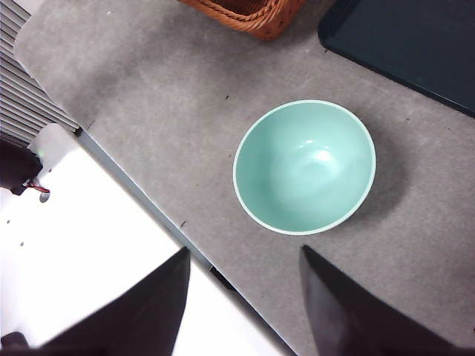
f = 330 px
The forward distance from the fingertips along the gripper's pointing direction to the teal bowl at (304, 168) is 209 millimetres.
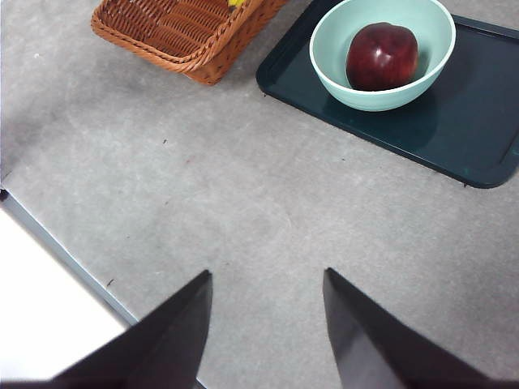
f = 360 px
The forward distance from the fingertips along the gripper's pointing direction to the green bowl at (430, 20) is 258 millimetres.
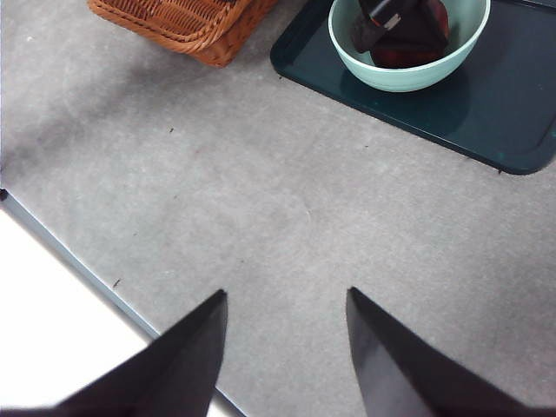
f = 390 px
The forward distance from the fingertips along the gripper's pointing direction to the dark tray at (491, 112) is 215 millimetres.
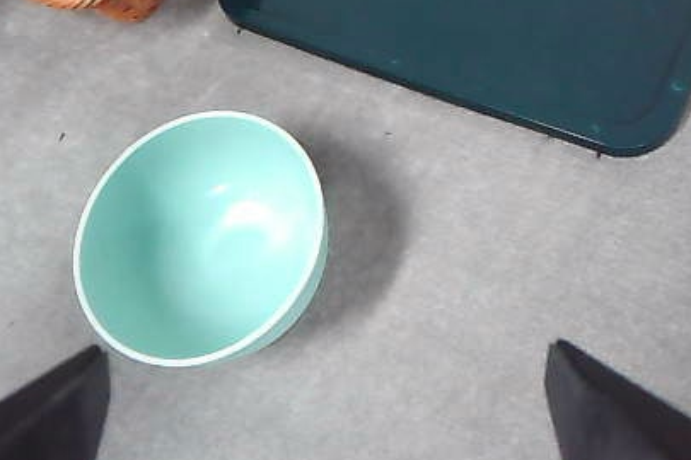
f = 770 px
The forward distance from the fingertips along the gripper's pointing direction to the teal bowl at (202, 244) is 253 millimetres.
